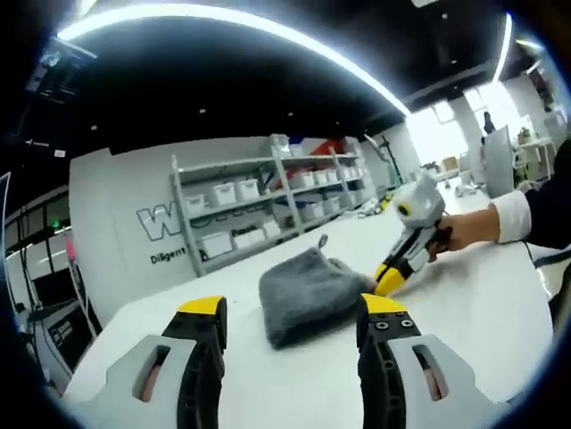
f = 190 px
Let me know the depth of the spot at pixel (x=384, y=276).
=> about 0.9ft
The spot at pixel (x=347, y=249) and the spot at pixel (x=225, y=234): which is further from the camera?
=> the spot at pixel (x=225, y=234)
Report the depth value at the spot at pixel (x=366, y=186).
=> about 15.5ft
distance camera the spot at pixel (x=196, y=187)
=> about 8.3ft
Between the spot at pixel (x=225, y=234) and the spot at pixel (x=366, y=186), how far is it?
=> about 12.7ft
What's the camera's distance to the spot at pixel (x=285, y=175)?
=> about 9.0ft
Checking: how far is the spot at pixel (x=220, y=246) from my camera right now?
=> about 7.4ft
